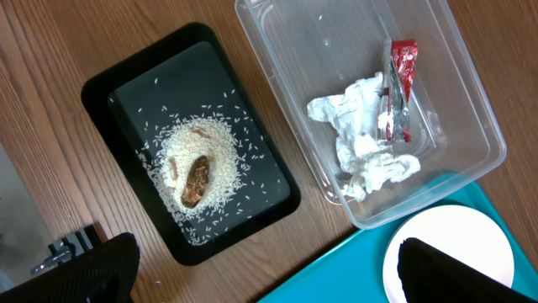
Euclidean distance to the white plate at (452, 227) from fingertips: 0.41 m
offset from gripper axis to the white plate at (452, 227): Right 0.27 m, then down 0.20 m
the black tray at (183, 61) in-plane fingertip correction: Left 0.12 m, then up 0.02 m
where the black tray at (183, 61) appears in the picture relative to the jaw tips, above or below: Above
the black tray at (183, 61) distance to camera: 0.37 m
